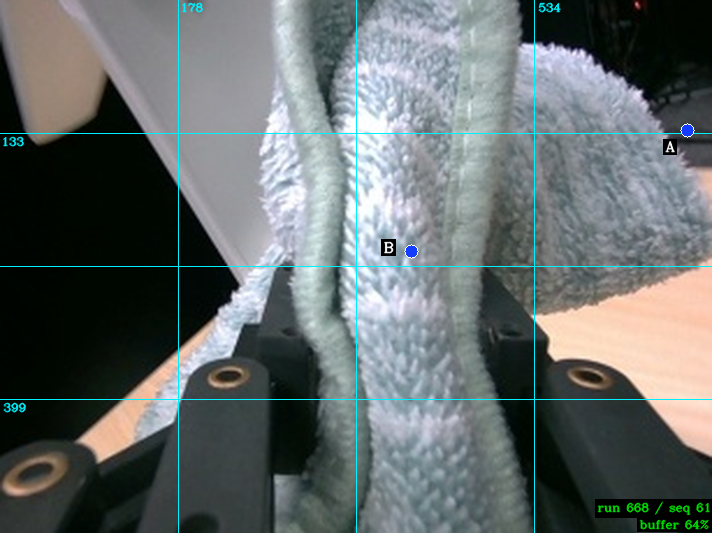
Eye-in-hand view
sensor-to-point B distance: 0.070 m
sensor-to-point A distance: 1.570 m
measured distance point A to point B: 1.849 m
